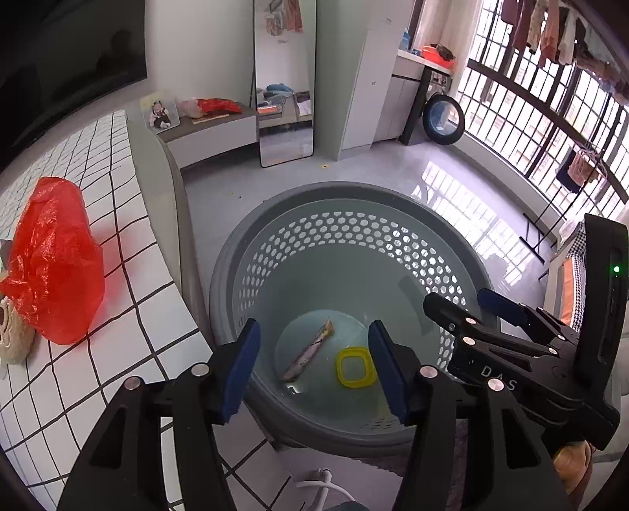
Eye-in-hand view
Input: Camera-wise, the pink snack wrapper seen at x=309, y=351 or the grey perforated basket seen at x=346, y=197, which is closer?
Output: grey perforated basket
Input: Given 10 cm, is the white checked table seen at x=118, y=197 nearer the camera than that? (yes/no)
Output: No.
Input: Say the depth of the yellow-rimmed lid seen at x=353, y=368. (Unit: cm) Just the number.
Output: 37.6
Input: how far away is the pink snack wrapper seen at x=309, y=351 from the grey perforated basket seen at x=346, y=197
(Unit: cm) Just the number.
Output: 24.9
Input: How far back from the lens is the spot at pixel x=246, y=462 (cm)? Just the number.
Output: 9.3
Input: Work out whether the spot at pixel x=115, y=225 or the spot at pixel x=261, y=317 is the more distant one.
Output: spot at pixel x=261, y=317
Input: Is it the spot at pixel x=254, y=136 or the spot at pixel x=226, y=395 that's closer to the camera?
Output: spot at pixel x=226, y=395
